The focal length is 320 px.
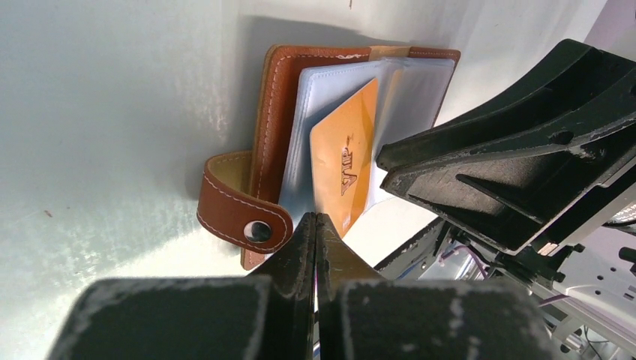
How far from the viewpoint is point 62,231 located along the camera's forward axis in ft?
0.307

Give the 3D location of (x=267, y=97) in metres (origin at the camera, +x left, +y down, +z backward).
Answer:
(0.019, -0.030, -0.115)

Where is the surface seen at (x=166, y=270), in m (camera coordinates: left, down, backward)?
(0.062, 0.036, -0.131)

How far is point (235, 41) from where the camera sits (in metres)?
0.103

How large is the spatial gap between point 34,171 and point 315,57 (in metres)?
0.093

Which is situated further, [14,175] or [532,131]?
[532,131]

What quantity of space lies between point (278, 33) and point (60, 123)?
0.071 metres

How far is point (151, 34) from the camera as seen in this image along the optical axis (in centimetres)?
8.5

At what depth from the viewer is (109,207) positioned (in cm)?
10.0

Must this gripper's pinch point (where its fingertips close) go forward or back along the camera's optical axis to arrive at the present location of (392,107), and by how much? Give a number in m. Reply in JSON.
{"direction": "forward", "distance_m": 0.027}

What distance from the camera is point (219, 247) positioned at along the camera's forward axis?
146 millimetres

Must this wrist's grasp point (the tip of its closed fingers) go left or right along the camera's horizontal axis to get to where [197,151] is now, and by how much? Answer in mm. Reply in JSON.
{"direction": "left", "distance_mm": 41}

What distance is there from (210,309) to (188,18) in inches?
3.42

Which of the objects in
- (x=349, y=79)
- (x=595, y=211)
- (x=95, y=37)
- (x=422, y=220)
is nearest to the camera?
(x=95, y=37)

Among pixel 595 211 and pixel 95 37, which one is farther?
pixel 595 211

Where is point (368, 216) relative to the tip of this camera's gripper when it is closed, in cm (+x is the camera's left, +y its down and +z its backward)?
(-4.0, 1.0, -10.4)

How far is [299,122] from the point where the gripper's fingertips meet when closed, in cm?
4.9

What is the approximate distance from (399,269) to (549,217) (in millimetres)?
257

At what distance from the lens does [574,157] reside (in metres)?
0.157

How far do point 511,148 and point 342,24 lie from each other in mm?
98

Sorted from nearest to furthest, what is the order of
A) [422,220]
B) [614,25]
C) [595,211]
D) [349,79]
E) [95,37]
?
[95,37] < [349,79] < [595,211] < [422,220] < [614,25]

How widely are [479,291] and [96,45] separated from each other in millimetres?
95

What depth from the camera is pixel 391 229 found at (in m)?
0.309

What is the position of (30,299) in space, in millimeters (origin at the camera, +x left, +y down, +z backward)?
(88, 36, -97)

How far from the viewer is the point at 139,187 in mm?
104

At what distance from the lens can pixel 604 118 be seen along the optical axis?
0.138 meters

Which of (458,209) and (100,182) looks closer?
(100,182)
